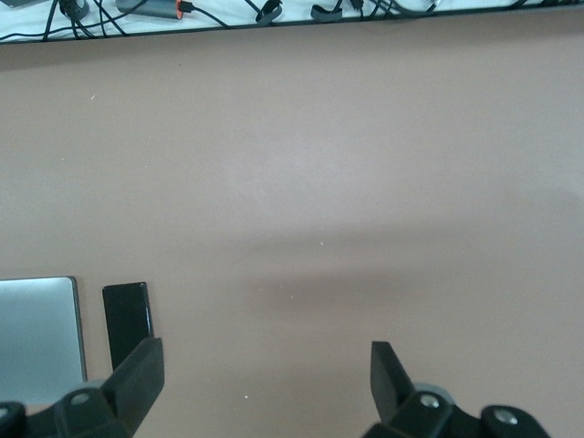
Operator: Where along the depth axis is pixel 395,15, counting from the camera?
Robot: approximately 53.2 centimetres
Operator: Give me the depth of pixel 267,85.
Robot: approximately 55.0 centimetres
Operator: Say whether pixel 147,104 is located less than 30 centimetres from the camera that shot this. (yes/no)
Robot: no
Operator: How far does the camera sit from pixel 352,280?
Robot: approximately 56.4 centimetres
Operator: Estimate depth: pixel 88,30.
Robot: approximately 54.9 centimetres
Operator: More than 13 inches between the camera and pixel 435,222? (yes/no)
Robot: yes
